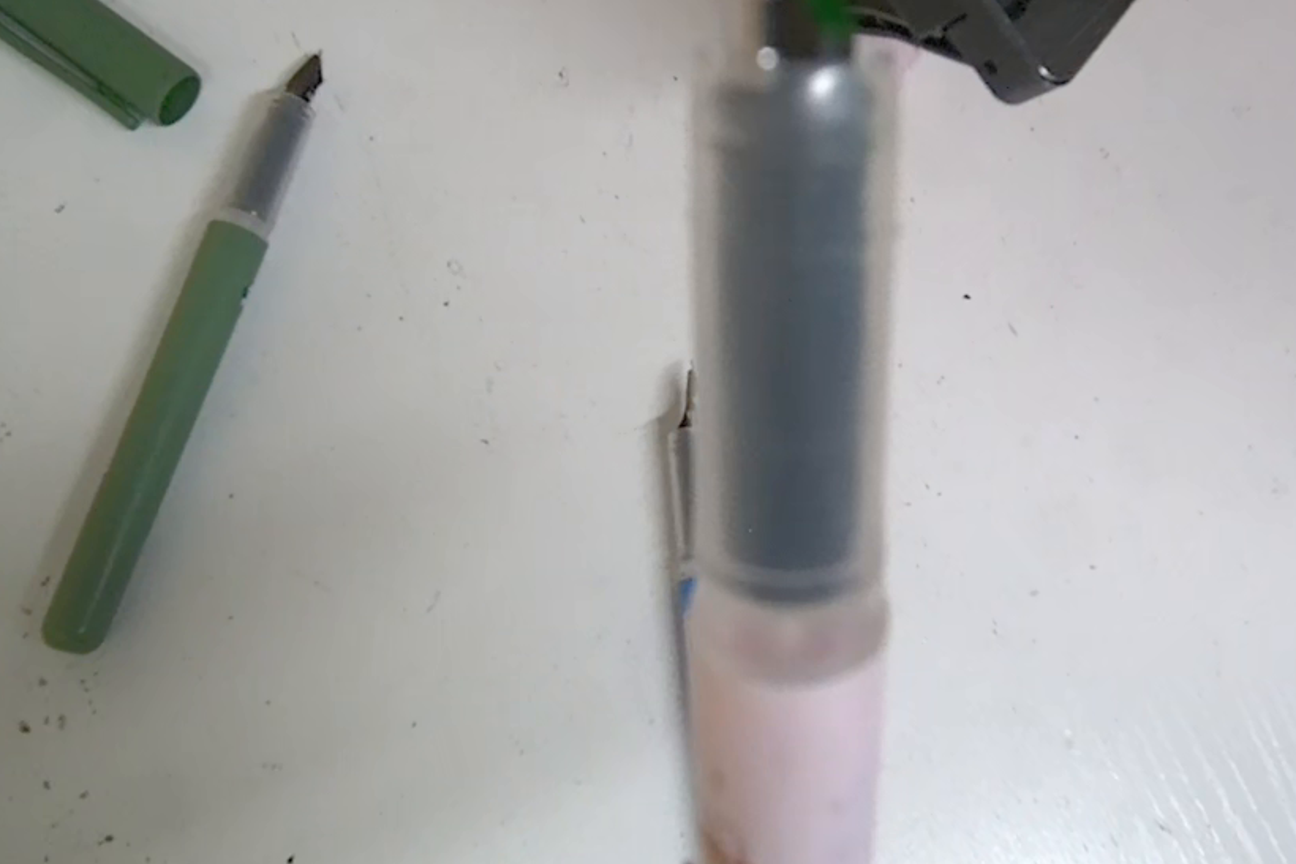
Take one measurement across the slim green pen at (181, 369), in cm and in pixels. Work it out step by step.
Real size ~ 12.1 cm
Edges: (65, 650), (311, 58)
Size in the image = sqrt((311 - 65)**2 + (650 - 58)**2) = 641 px
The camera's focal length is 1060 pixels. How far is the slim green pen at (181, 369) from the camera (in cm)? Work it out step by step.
Depth = focal length * real size / size in the image = 1060 * 12.1 / 641 = 20.0 cm
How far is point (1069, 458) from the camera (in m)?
0.274
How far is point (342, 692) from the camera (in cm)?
20.6
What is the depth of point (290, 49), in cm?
23.8
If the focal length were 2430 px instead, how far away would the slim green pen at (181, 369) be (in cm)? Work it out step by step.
Depth = focal length * real size / size in the image = 2430 * 12.1 / 641 = 45.9 cm
